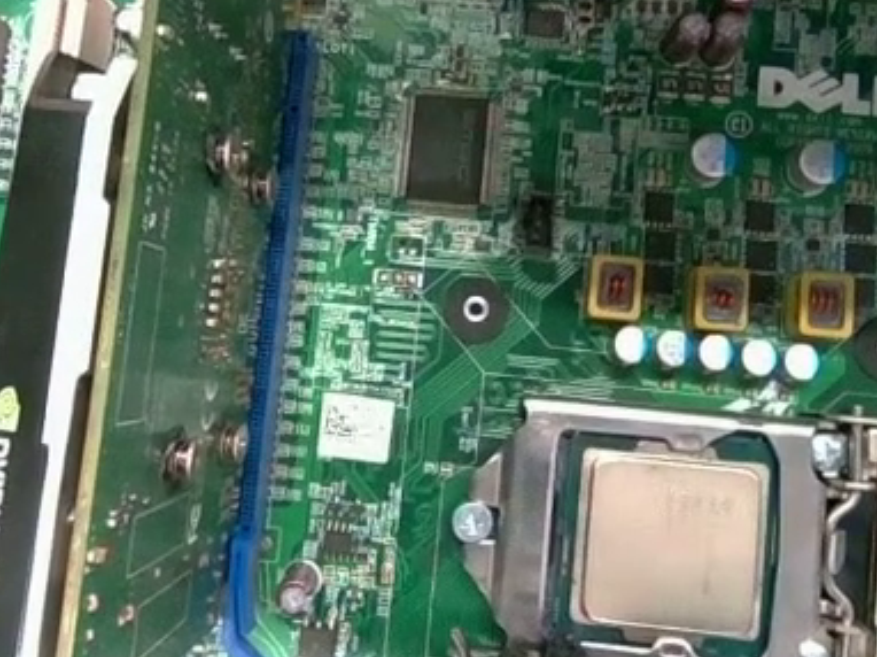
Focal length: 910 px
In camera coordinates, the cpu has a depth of 15.6 cm.
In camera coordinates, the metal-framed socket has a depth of 15.7 cm.
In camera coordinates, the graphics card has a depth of 9.6 cm.
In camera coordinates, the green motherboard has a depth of 16.9 cm.
